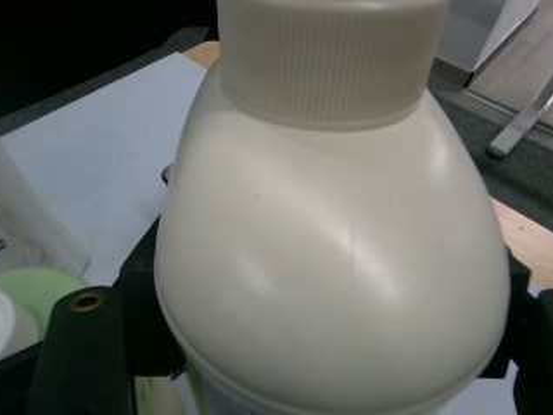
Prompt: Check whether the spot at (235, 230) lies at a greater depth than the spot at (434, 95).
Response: No.

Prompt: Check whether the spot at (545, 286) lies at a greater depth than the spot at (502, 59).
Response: No.

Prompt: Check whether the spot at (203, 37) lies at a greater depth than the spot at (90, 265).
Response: Yes.

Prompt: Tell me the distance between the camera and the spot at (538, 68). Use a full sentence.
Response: The spot at (538, 68) sits 1.70 meters from the camera.

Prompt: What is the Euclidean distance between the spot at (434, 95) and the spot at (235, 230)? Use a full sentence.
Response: The distance from the spot at (434, 95) to the spot at (235, 230) is 1.71 meters.

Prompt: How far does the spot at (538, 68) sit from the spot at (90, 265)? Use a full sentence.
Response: A string stretched from the spot at (90, 265) to the spot at (538, 68) would measure 2.03 meters.

